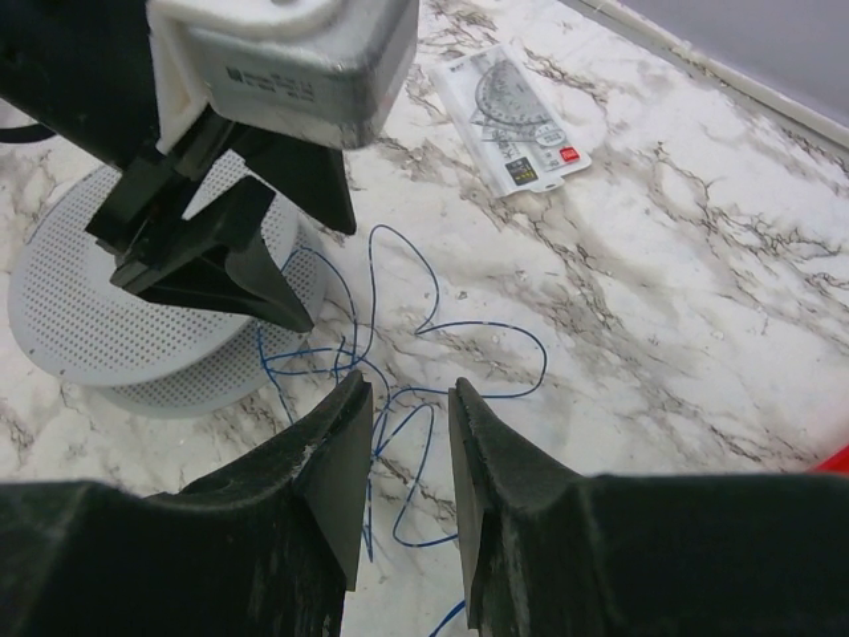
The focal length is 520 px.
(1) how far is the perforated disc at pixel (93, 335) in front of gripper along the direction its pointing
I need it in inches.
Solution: ~4.6 inches
